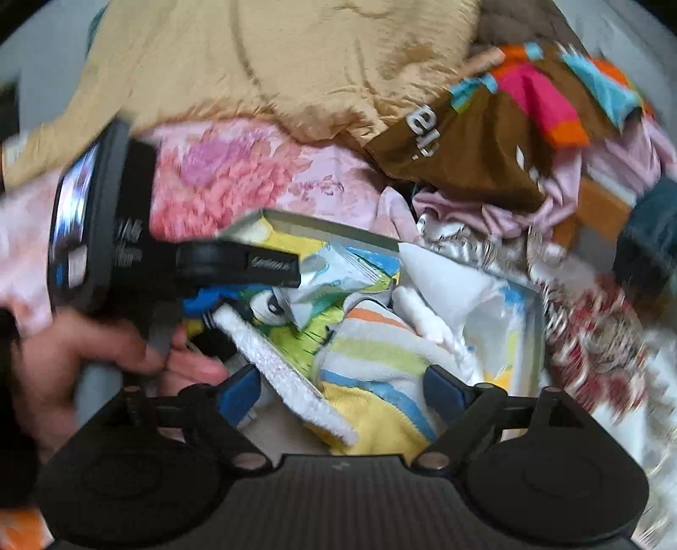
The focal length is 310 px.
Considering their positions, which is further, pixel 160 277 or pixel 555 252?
pixel 555 252

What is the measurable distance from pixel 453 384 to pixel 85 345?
0.161 metres

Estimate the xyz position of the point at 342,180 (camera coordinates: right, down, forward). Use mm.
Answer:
(0, -207, 543)

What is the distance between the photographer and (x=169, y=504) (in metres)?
0.038

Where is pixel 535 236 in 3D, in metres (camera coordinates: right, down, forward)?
(0.262, -0.079, 0.365)

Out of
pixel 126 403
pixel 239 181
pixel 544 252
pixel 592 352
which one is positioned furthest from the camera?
pixel 239 181

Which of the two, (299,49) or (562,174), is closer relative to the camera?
(562,174)

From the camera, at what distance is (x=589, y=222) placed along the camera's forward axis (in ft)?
1.099

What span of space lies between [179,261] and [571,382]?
0.286m

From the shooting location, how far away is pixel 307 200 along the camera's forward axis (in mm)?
497

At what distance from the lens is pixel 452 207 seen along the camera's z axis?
44.4cm

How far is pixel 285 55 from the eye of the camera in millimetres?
605

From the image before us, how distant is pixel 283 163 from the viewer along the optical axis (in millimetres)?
538

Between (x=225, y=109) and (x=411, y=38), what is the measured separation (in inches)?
17.23

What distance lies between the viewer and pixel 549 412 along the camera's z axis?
72mm

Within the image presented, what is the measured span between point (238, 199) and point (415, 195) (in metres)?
0.289

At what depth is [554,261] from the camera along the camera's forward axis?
320 millimetres

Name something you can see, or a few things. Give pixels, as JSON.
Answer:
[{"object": "striped towel", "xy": [372, 360]}, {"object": "white textured washcloth", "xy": [288, 372]}]
